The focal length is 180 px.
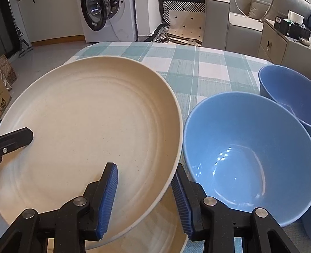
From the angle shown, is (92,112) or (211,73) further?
(211,73)

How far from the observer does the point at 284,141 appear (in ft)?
0.620

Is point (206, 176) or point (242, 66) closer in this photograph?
point (206, 176)

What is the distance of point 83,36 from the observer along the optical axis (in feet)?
5.919

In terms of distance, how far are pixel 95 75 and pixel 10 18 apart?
2.734 meters

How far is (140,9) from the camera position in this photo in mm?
1384

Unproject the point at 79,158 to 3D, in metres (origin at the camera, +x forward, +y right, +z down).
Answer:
(0.142, -0.066, 0.028)

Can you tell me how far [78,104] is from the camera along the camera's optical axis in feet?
0.569

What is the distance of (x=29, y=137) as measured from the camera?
0.493 feet

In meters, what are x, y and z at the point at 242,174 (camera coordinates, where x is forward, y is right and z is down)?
(0.211, 0.119, 0.064)

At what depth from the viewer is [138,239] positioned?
0.168 metres

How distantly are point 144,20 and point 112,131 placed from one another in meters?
1.666

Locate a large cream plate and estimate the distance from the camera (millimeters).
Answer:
(92, 133), 155 millimeters

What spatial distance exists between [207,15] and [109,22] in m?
0.953

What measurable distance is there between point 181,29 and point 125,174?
83.92 inches

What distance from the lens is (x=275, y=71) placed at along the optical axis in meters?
0.272

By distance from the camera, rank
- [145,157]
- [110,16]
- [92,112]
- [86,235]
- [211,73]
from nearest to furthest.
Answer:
1. [86,235]
2. [145,157]
3. [92,112]
4. [211,73]
5. [110,16]

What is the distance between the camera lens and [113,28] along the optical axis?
1535 mm
